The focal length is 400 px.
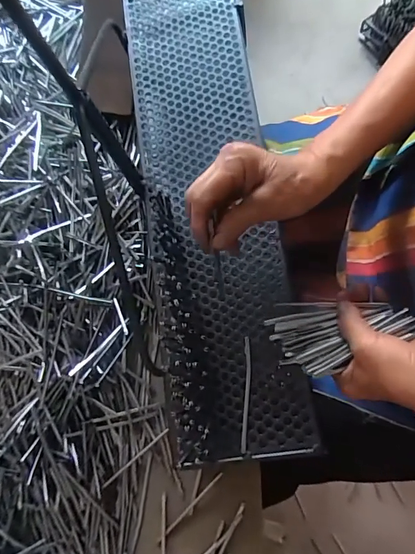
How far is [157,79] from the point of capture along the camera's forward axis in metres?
0.48

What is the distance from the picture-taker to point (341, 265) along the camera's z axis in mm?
477

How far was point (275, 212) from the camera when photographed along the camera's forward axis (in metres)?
0.32

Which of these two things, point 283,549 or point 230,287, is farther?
point 283,549

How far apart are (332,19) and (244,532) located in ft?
4.39

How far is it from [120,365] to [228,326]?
0.501ft

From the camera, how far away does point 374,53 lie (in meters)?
1.08

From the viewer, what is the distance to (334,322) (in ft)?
1.25

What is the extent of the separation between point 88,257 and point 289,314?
257 millimetres

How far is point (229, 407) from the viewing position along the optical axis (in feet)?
1.30

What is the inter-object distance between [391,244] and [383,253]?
0.087 ft

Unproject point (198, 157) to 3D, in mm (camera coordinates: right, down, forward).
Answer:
(-10, -138, 455)

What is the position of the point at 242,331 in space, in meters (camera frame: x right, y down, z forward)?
(0.036, 0.055, 0.407)

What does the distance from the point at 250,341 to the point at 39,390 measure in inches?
9.49

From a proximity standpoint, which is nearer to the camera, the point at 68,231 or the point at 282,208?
the point at 282,208

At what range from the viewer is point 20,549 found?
450 mm

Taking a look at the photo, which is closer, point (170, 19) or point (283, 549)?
point (170, 19)

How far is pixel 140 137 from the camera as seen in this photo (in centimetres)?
47.2

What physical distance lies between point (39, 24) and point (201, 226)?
541 mm

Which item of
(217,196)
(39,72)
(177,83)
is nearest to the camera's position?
(217,196)

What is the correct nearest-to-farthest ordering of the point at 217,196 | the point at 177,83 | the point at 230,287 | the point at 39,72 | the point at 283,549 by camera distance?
the point at 217,196 < the point at 230,287 < the point at 177,83 < the point at 39,72 < the point at 283,549

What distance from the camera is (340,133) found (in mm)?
327

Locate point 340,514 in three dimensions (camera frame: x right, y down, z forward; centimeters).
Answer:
(30.3, 53.8, 93.2)
